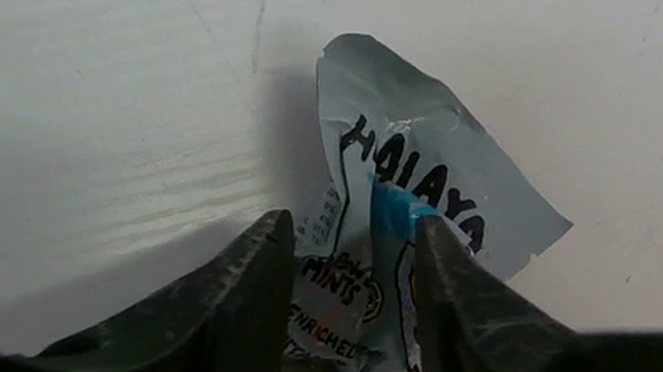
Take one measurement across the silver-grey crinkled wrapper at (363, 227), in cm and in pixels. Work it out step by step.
True size ≈ 6.2 cm
Edge pixels: (291, 305), (469, 114)
Size in pixels = √((469 − 291)² + (305 − 114)²) = 261 px
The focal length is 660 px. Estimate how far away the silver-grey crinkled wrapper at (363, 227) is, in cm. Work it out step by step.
Depth = focal length × true size ÷ size in pixels = 660 × 6.2 ÷ 261 = 15.7 cm
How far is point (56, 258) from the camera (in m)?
0.145
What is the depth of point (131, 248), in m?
0.152
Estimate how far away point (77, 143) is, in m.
0.150
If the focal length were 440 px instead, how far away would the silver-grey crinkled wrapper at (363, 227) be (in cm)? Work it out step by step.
Depth = focal length × true size ÷ size in pixels = 440 × 6.2 ÷ 261 = 10.5 cm
